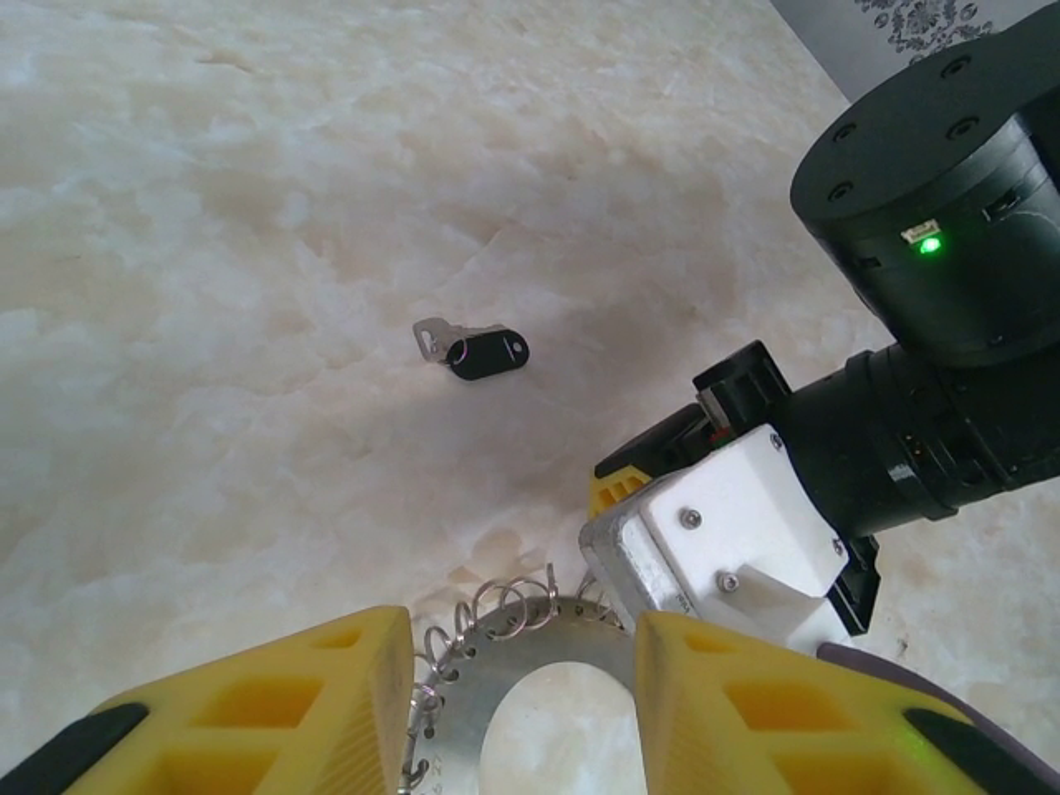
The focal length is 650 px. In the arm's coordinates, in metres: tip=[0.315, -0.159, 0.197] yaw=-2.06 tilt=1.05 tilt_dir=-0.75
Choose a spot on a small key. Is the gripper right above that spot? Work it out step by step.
Small key: at (476, 355)
Going straight down, the gripper lands at: (320, 727)
Offset right in the image: about 0.050 m
Offset up in the image: about 0.173 m
Image right, in the arm's axes = (cos(yaw), sin(yaw)) = (cos(-2.06), sin(-2.06)) = (-0.470, -0.883)
Image up, in the arm's axes = (-sin(yaw), cos(yaw)) = (0.883, -0.470)
Move = offset right * image right + offset up * image up = 0.050 * (-0.470, -0.883) + 0.173 * (0.883, -0.470) = (0.129, -0.125) m
Goal = tip + move = (0.315, -0.159) + (0.129, -0.125) = (0.444, -0.284) m
Length of the move = sqrt(0.129^2 + (-0.125)^2) = 0.180 m
Lined up (within 0.02 m)? 0.180 >= 0.02, so no
